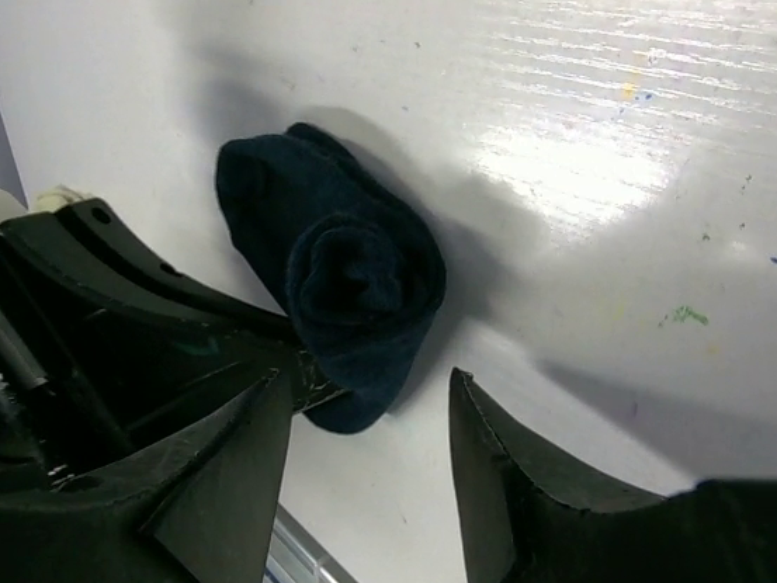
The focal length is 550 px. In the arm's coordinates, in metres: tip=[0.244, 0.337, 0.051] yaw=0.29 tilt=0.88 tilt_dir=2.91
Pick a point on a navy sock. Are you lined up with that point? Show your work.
Navy sock: at (340, 250)
Where the gripper would land, going straight down: (464, 335)
Offset right in the image: about -0.021 m
Offset up in the image: about 0.030 m
Image right, in the arm's axes = (cos(yaw), sin(yaw)) = (cos(0.29), sin(0.29)) = (0.958, 0.286)
Image up, in the arm's axes = (-sin(yaw), cos(yaw)) = (-0.286, 0.958)
Move = offset right * image right + offset up * image up = -0.021 * (0.958, 0.286) + 0.030 * (-0.286, 0.958) = (-0.029, 0.023) m
Target = tip + move = (0.244, 0.337) + (-0.029, 0.023) = (0.215, 0.360) m
Length of the move = sqrt((-0.029)^2 + 0.023^2) = 0.037 m
Lined up (within 0.02 m)? 0.037 >= 0.02, so no
